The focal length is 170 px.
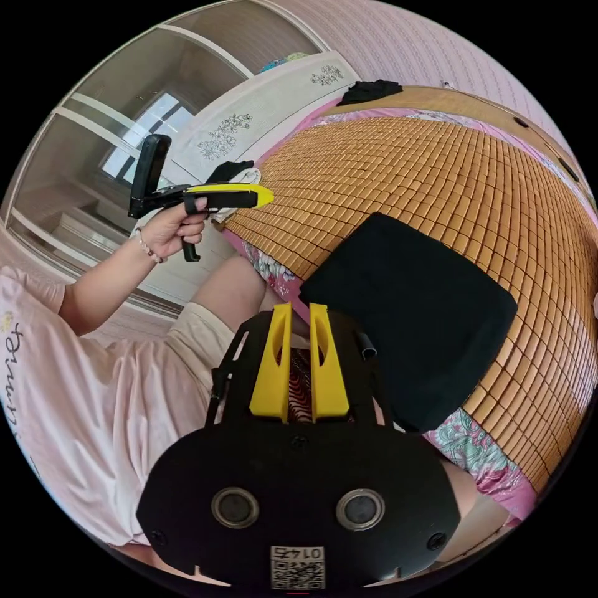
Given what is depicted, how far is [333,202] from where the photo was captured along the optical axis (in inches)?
17.87

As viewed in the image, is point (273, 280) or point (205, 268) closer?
point (273, 280)

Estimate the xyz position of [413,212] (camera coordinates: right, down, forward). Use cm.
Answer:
(26.8, -22.0, 32.6)

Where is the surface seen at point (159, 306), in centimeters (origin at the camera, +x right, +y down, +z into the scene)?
(-114.1, 0.1, 115.6)

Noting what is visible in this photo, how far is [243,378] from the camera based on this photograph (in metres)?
0.070

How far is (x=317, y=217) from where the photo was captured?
46.7 centimetres

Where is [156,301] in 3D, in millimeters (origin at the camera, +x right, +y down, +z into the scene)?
(-1157, -34, 1127)

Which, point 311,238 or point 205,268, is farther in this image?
point 205,268

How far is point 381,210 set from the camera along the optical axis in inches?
14.53

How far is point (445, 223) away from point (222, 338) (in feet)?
1.942

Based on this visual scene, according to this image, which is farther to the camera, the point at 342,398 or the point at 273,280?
the point at 273,280

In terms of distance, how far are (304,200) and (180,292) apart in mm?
1274

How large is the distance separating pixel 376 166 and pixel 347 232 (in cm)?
30.0

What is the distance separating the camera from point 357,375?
0.070 meters

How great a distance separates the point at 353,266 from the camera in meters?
0.318

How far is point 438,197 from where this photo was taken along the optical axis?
11.80 inches

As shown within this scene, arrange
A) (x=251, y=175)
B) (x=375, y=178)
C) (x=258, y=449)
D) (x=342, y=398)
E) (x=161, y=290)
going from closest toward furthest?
(x=258, y=449) < (x=342, y=398) < (x=375, y=178) < (x=251, y=175) < (x=161, y=290)

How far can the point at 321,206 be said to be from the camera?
0.474 meters

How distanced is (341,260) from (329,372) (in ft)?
0.976

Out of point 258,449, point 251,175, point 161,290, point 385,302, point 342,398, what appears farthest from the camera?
point 161,290

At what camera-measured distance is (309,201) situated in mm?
507

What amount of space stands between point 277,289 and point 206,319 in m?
0.221

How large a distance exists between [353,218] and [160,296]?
1501 millimetres
